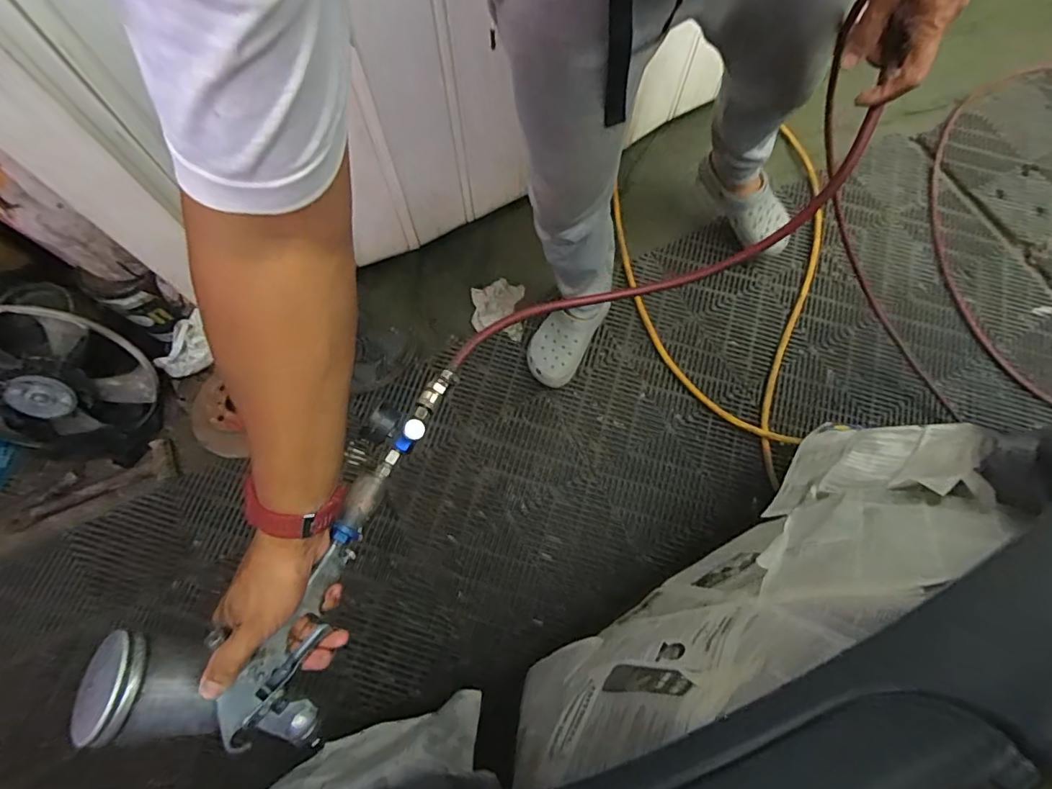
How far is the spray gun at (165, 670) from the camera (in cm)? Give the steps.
Edge pixels: (71, 710), (319, 710)
Physical size ≈ 21.4 cm
Size in the image = 319 − 71 = 248 px
Focal length ≈ 520 px
Distance from the camera = focal length × physical size ÷ size in the image = 520 × 21.4 ÷ 248 = 44.9 cm
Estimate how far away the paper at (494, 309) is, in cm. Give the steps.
Edge pixels: (508, 281), (508, 337)
Physical size ≈ 13.1 cm
Size in the image = 337 − 281 = 56 px
Distance from the camera = focal length × physical size ÷ size in the image = 520 × 13.1 ÷ 56 = 121.6 cm
